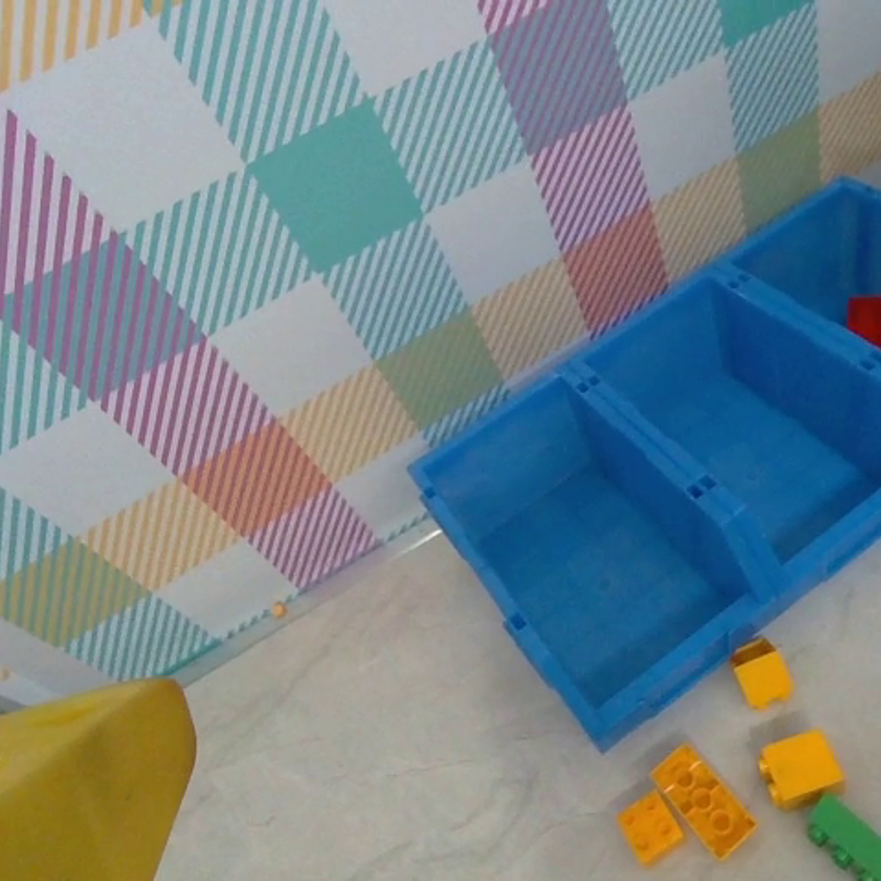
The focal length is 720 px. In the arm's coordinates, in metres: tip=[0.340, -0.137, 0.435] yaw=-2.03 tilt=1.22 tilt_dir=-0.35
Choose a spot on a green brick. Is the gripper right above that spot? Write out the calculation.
Green brick: pixel (858, 845)
Where the gripper would land: below the image
Error right in the image: about 0.069 m
Error up in the image: about 0.069 m
Image right, in the arm's axes = (cos(yaw), sin(yaw)) = (cos(-2.03), sin(-2.03)) = (-0.443, -0.896)
Image up, in the arm's axes = (-sin(yaw), cos(yaw)) = (0.896, -0.443)
Move = error right * image right + error up * image up = 0.069 * (-0.443, -0.896) + 0.069 * (0.896, -0.443) = (0.031, -0.092) m
Goal = tip + move = (0.340, -0.137) + (0.031, -0.092) = (0.371, -0.229) m
Length of the move = sqrt(0.031^2 + (-0.092)^2) = 0.097 m
Lined up (within 0.02 m)? 0.097 >= 0.02, so no
